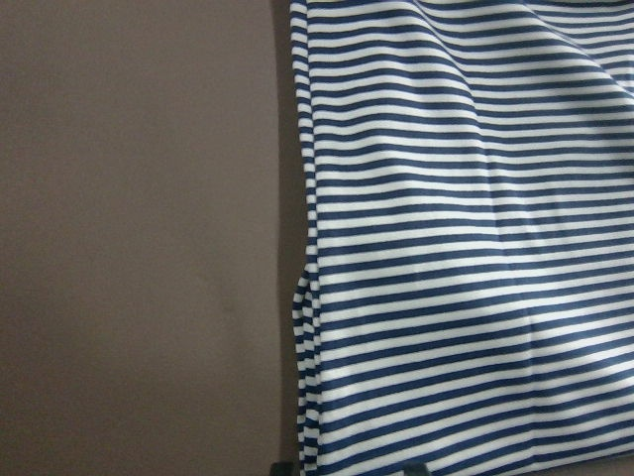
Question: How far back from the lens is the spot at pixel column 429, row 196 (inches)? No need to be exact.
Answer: ~8 inches

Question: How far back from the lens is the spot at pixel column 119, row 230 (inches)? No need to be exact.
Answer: ~7 inches

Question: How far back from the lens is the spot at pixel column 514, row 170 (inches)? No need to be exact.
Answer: ~8 inches

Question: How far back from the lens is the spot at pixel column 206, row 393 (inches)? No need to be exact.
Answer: ~6 inches

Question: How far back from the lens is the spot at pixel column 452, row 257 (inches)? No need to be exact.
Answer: ~7 inches

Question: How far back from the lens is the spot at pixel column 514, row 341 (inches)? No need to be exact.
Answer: ~8 inches

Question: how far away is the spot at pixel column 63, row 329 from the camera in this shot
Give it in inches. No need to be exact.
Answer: ~6 inches

